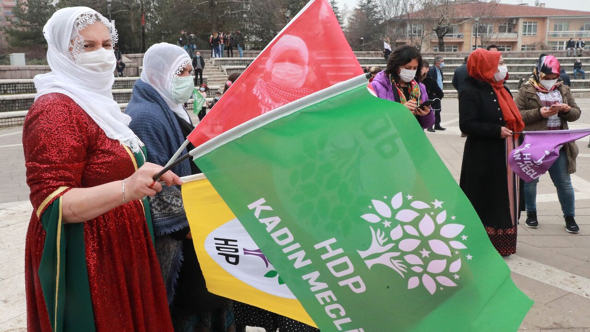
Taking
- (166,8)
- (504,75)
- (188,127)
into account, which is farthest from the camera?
(166,8)

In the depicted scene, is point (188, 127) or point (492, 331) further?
point (188, 127)

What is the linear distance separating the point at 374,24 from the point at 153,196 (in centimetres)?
5814

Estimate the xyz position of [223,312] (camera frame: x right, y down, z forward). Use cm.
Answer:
(-40, 83, 278)

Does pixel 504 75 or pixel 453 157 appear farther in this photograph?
pixel 453 157

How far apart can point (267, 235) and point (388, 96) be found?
3.39 meters

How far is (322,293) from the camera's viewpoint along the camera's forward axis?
4.82 ft

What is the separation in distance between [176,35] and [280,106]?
43.6 metres

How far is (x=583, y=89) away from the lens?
25.6 meters

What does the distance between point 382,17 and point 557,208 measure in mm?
53685

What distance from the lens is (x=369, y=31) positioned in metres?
56.8

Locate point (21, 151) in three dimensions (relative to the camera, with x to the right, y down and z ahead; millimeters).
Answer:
(-5837, -300, 10531)

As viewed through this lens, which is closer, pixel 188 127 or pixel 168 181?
pixel 168 181

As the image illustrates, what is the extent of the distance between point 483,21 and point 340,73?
2497 inches

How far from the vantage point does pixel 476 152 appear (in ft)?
15.2

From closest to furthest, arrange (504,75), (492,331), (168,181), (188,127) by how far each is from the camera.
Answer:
(492,331) → (168,181) → (188,127) → (504,75)

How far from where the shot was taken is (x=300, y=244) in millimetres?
1454

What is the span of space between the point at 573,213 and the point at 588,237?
28 cm

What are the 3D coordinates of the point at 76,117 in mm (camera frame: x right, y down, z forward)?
(-796, -177, 1793)

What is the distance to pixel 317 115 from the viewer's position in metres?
1.45

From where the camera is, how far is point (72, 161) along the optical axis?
5.68 ft

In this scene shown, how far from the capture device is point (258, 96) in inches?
59.9

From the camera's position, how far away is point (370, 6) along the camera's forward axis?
199ft
